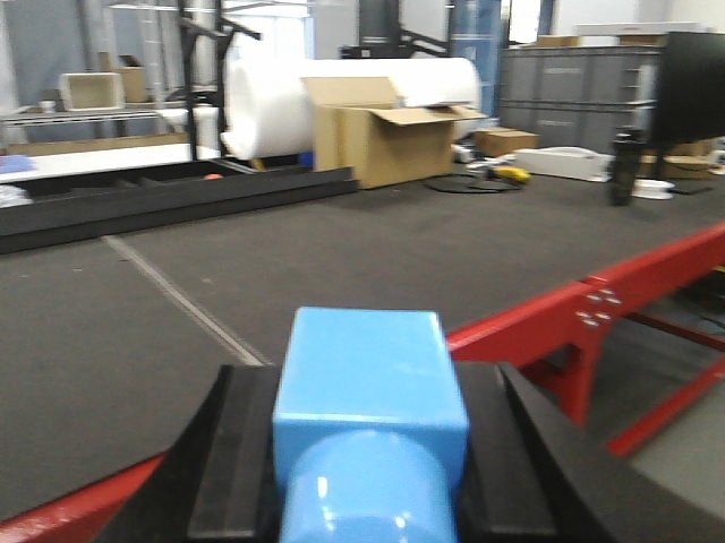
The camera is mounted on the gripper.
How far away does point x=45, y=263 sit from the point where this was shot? 121 cm.
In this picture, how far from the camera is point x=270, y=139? 198 cm.
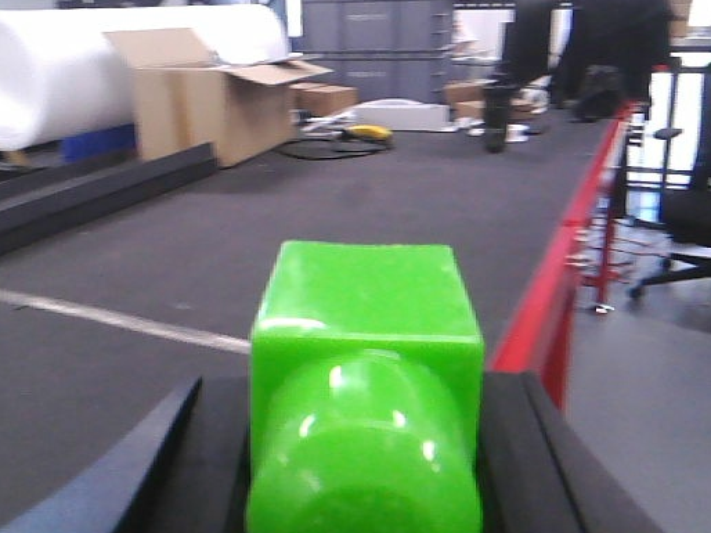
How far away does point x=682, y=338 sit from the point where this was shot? 235 cm.
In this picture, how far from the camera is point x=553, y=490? 9 cm.
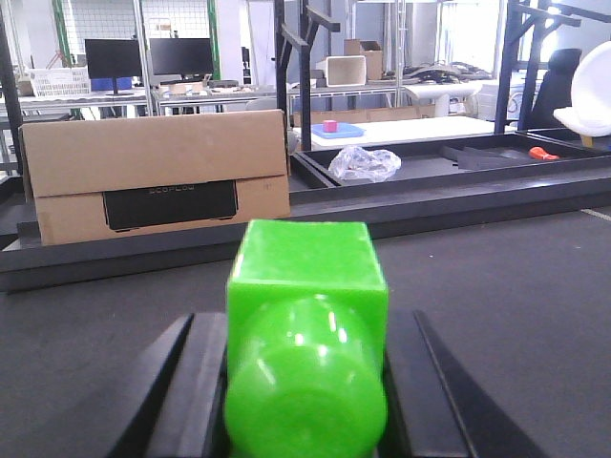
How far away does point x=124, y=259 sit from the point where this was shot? 88 cm.
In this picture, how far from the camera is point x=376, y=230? 100 cm.
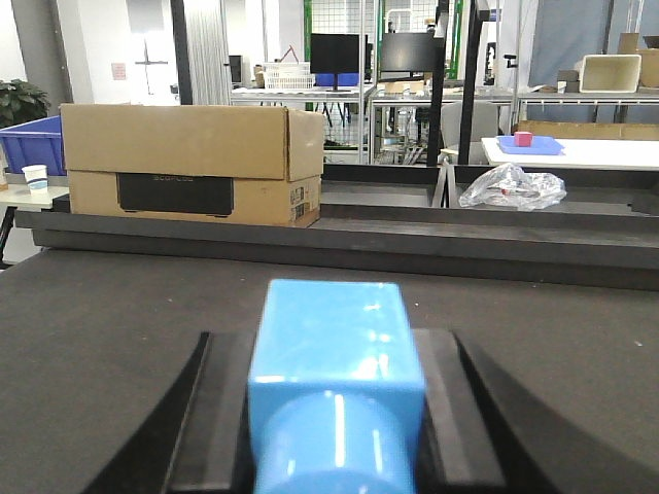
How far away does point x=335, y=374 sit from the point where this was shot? 9 cm.
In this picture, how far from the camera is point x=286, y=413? 8 cm.
